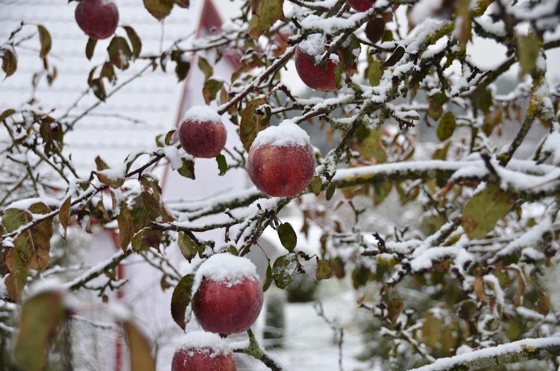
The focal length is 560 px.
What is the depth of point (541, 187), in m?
0.479
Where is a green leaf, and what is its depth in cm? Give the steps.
Location: (182, 300)
Edges: (179, 326), (187, 274)
Apparent span = √((187 − 179)² + (326 − 274)²) = 53 px
Real span ≈ 5.6 cm
Depth = focal length × real span / apparent span = 560 × 5.6 / 53 = 59.2 cm
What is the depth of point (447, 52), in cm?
76.0
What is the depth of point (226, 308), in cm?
59.2
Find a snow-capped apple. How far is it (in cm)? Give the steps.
Location: (227, 294)
Edges: (225, 333), (228, 252)
Apparent span = √((228 − 225)² + (333 − 252)²) = 81 px
Real span ≈ 8.6 cm
Depth = focal length × real span / apparent span = 560 × 8.6 / 81 = 59.5 cm
